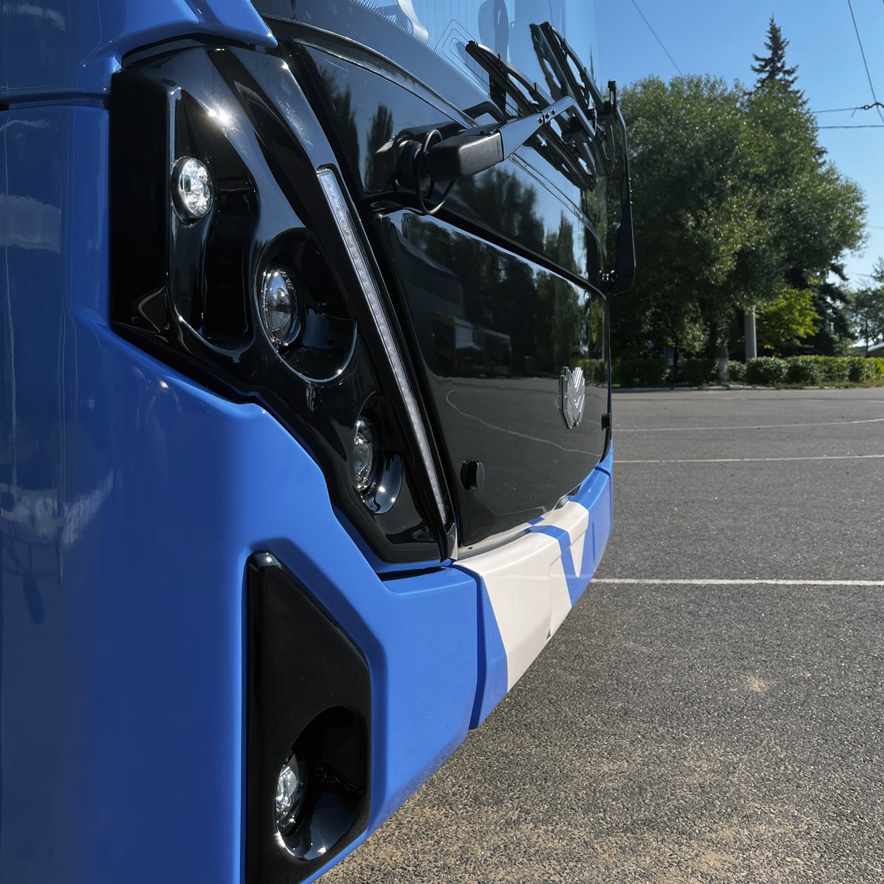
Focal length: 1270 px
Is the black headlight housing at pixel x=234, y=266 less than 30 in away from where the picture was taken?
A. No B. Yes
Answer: A
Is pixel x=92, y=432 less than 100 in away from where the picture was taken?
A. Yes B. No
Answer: A
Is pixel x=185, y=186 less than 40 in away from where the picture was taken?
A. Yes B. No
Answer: B
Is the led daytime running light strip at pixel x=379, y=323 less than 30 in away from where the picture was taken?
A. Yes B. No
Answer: B
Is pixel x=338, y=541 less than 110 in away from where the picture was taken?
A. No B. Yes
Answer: B
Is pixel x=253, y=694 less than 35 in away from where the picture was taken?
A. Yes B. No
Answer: B
